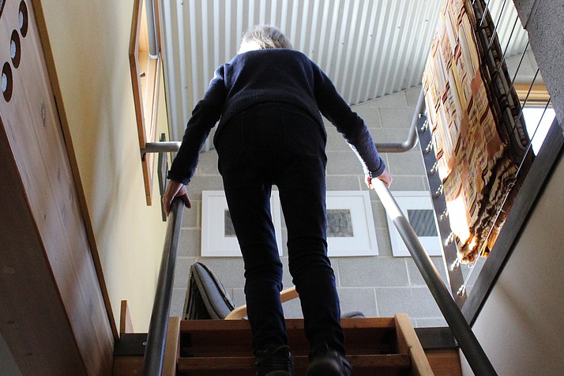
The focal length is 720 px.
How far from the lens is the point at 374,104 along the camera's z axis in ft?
18.9

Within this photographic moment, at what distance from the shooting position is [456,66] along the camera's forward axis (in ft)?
8.36

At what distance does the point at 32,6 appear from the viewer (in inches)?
63.6

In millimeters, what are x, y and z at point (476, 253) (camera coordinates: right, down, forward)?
(656, 219, 2443)

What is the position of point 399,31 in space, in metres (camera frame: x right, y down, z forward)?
(0.84, -1.12, 5.12)

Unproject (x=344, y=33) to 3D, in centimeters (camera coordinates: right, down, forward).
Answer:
(44, -109, 506)

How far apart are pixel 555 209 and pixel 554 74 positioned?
2.31ft

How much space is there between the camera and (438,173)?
9.46 feet

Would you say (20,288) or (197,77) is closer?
(20,288)

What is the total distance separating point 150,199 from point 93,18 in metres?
1.86

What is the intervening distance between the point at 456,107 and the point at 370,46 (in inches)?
110

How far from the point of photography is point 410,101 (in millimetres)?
5771

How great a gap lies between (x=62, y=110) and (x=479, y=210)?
52.1 inches

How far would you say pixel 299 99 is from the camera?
2.06m

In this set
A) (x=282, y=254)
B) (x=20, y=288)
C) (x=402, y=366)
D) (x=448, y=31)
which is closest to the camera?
(x=20, y=288)

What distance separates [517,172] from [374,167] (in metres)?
0.59

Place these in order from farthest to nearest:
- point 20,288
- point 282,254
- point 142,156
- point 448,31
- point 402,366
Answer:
point 282,254 → point 142,156 → point 448,31 → point 402,366 → point 20,288

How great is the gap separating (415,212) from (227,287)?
58.6 inches

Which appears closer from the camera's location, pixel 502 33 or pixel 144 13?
pixel 144 13

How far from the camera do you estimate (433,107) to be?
2.91 metres

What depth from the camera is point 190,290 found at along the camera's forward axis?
3247mm

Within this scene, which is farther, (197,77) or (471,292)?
(197,77)

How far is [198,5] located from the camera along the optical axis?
4610 mm
